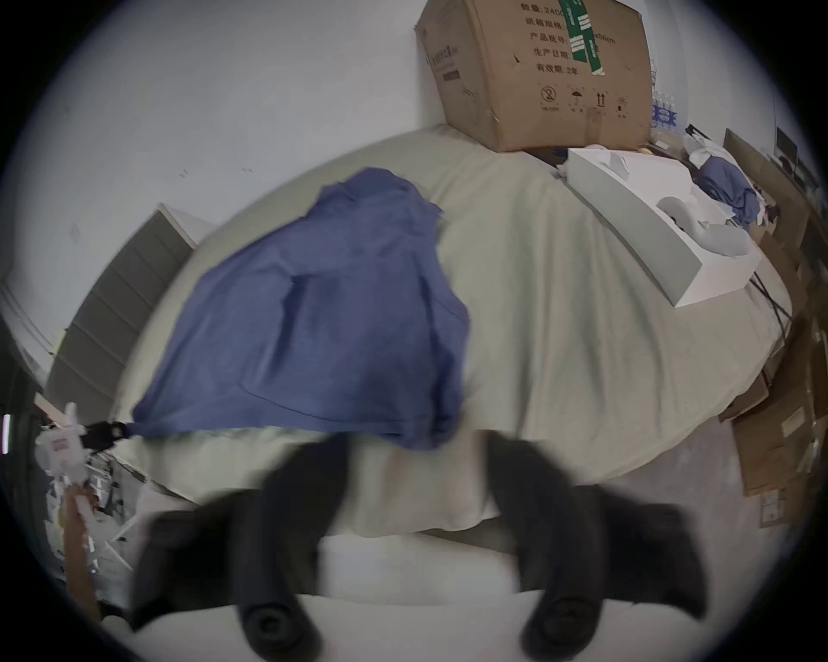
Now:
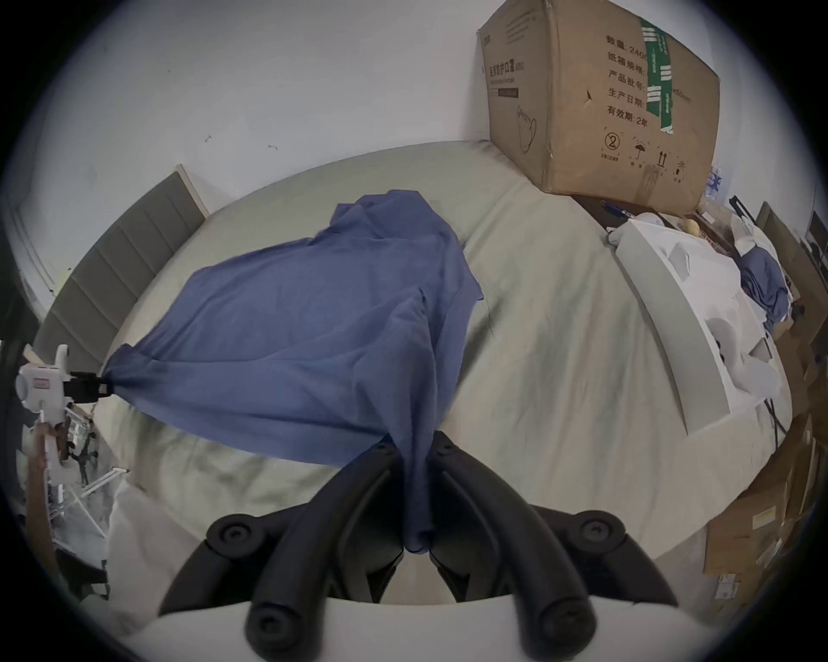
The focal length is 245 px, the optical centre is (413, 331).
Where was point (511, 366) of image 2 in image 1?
[483, 270]
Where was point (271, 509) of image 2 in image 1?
[288, 442]
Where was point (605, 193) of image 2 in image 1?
[554, 142]
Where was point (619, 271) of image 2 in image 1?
[572, 193]
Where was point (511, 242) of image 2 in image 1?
[470, 191]
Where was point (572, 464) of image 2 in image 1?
[560, 333]
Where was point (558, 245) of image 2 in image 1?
[513, 185]
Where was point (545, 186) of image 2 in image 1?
[498, 148]
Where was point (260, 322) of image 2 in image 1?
[265, 294]
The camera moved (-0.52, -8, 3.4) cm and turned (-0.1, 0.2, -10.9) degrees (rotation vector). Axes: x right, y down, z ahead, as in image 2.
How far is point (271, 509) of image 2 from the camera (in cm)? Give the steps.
Match in image 1: (288, 442)
Lens distortion: too large to triangulate
Depth by eye ≈ 15.5 cm
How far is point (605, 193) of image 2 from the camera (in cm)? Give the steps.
Match in image 1: (554, 142)
Lens distortion: too large to triangulate
Depth by eye ≈ 38.2 cm
